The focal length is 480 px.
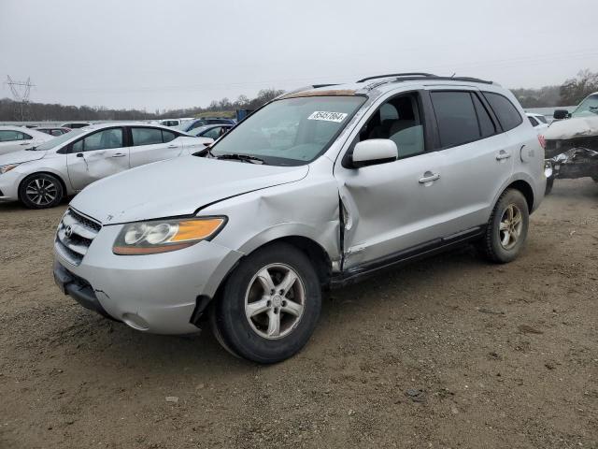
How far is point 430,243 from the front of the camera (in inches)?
151

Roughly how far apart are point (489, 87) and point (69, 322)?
4274 mm

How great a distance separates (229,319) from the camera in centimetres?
273

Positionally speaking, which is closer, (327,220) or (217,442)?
(217,442)

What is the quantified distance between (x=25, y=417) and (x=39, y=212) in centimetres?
648

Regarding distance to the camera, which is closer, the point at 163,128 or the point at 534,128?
the point at 534,128

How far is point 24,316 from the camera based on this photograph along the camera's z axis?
3.83 meters

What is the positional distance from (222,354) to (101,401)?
2.60 ft

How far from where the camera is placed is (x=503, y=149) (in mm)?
4406

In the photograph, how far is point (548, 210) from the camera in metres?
7.39

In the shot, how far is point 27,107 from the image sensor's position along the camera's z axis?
52.8 meters

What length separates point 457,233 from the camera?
4.11 meters

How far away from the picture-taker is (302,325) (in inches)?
121

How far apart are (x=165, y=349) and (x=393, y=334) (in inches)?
62.9

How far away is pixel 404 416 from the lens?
252cm

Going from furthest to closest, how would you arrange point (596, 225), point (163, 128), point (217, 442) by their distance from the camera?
point (163, 128)
point (596, 225)
point (217, 442)

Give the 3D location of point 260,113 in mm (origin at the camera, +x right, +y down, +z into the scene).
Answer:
(-346, -989, 4281)

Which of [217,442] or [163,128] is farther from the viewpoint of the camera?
[163,128]

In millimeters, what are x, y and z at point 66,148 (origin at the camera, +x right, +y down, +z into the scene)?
(-4212, -1381, 8695)

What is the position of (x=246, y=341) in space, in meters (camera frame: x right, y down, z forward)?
(-0.31, 0.69, 2.82)

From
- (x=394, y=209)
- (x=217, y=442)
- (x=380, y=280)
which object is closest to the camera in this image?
(x=217, y=442)

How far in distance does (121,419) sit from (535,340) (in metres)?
2.68

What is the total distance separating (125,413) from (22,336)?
4.68 ft
